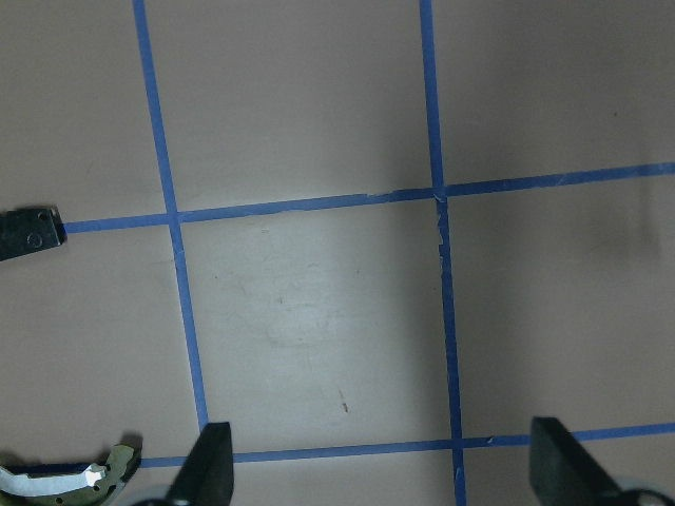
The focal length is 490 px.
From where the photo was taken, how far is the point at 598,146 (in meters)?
0.42

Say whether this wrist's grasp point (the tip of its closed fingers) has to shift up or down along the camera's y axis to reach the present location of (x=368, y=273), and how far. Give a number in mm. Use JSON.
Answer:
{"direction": "up", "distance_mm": 41}

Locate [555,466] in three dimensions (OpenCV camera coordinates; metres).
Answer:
(0.056, 0.056, 0.128)

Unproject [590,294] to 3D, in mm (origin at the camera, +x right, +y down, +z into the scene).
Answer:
(224, 36, 438)

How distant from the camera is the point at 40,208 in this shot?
45.0 cm

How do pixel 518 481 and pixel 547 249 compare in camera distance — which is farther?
pixel 518 481

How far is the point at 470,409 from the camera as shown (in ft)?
1.52

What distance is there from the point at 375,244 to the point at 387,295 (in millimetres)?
49

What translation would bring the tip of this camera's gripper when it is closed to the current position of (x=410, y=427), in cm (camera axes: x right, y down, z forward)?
(5.5, 10.8, 30.8)

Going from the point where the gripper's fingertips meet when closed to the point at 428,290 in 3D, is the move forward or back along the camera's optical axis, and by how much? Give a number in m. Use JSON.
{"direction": "forward", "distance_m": 0.285}

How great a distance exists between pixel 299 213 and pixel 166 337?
6.89 inches

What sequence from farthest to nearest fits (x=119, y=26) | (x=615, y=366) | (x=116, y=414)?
(x=116, y=414), (x=615, y=366), (x=119, y=26)

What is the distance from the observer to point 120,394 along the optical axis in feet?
1.56

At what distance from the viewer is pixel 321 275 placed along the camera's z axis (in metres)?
0.45

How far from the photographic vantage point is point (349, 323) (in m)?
0.45

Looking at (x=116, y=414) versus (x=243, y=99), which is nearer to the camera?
(x=243, y=99)

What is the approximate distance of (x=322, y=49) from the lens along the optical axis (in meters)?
0.41

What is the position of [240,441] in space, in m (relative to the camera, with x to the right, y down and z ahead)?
(-0.097, 0.182, 0.479)

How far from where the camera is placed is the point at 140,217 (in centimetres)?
44.7

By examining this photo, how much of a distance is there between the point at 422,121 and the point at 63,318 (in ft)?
1.25

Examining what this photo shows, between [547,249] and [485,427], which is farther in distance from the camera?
[485,427]

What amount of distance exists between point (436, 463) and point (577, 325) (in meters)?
0.19

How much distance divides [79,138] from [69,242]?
96 millimetres

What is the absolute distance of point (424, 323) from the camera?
450 millimetres

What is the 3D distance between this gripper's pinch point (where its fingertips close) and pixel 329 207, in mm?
295

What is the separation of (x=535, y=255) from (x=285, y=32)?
0.955ft

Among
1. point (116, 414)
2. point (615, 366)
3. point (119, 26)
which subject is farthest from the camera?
point (116, 414)
